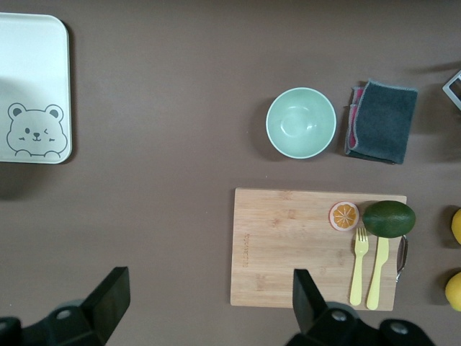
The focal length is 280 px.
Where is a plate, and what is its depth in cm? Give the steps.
Position in the image: (36, 132)
Opposite edges: (36, 14), (36, 162)
Apparent size = 162 - 14 = 148 px
True size ~ 27.1 cm
Depth = focal length * true size / apparent size = 280 * 27.1 / 148 = 51.3 cm
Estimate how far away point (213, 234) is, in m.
0.555
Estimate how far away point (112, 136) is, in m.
0.534
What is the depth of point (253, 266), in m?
0.550
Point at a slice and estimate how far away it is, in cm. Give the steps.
Position in the image: (343, 215)
Opposite edges: (329, 216), (359, 216)
Apparent size = 359 - 329 = 30 px
True size ~ 5.7 cm
Depth = focal length * true size / apparent size = 280 * 5.7 / 30 = 53.2 cm
